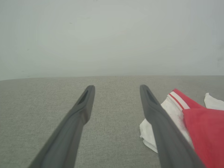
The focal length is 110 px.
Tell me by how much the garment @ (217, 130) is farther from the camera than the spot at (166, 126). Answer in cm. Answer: 12.4cm
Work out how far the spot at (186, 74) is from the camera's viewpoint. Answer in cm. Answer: 66.9cm
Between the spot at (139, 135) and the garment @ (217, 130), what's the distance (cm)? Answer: 14.4cm
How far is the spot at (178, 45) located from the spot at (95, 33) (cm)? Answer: 42.6cm
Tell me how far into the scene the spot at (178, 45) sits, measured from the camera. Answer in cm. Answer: 56.6cm
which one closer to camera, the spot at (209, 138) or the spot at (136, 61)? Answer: The spot at (209, 138)
